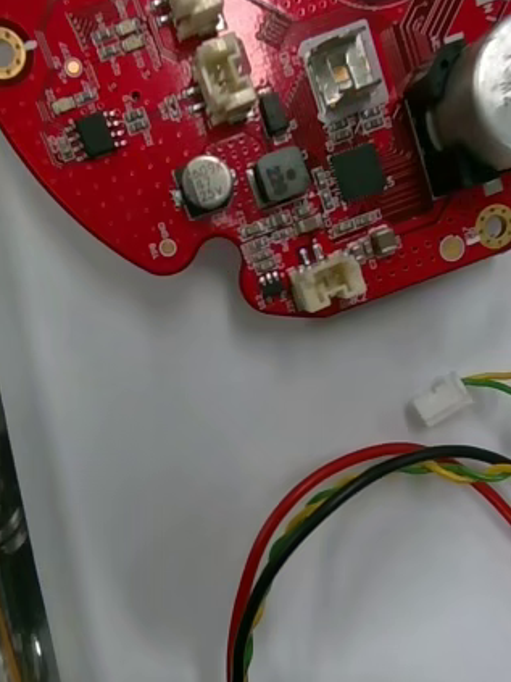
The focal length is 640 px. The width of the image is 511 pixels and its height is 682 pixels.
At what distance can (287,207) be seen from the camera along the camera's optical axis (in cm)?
8.7

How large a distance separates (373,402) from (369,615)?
3.9 centimetres

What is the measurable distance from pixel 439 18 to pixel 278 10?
0.070ft

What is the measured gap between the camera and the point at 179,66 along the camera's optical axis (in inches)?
3.28

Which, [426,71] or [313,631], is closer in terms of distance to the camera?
[426,71]

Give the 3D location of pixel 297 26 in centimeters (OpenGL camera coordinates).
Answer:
(0.5, 4.0, -8.5)

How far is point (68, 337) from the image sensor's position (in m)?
0.103

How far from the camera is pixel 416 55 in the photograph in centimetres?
8.7

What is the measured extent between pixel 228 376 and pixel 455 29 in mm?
58

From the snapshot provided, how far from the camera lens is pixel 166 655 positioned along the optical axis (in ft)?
0.366

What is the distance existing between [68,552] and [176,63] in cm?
8.0

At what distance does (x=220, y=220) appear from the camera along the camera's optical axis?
8.6 cm

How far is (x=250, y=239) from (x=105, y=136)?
23 millimetres

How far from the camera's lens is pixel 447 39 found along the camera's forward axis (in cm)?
8.8

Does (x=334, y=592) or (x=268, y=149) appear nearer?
(x=268, y=149)

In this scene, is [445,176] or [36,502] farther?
[36,502]

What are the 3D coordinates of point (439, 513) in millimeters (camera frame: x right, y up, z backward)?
(31, -29, -105)

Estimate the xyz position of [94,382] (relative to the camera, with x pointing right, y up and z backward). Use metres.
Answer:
(-0.026, -0.007, -0.104)

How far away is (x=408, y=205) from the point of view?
8.9 centimetres

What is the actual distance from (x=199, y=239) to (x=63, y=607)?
0.072 metres

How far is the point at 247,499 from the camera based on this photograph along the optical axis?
0.106m
